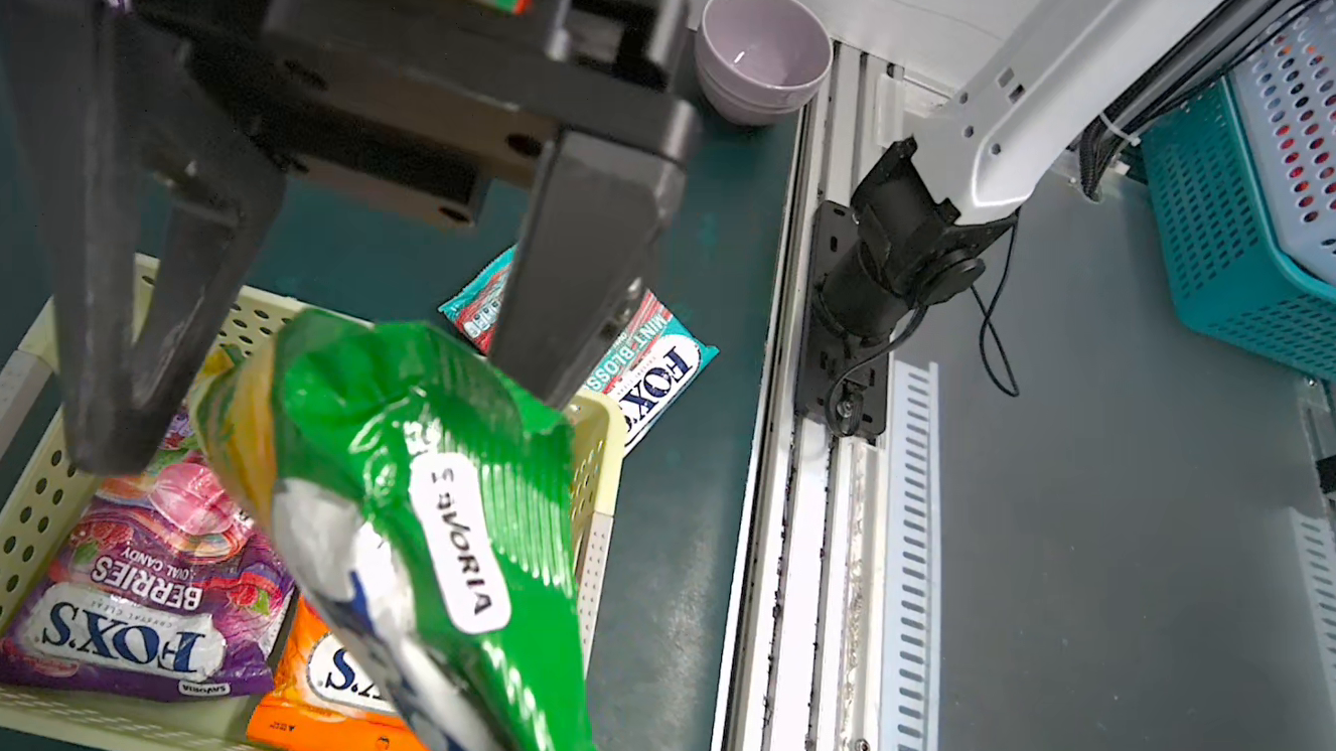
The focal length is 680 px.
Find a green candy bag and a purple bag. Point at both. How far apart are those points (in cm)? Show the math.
Green candy bag: at (443, 504), depth ≈ 8.9 cm
Purple bag: at (136, 590), depth ≈ 32.7 cm
Gap in the image plane ≈ 20.6 cm
Depth gap = 32.7 - 8.9 = 23.8 cm
Distance = √(gap in the image plane² + depth gap²) = √(20.6² + 23.8²) = 31.5 cm
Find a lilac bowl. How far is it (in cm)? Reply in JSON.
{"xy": [760, 51], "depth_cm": 58.6}
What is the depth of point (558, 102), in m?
0.098
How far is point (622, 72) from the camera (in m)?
0.102
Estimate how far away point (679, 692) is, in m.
0.407
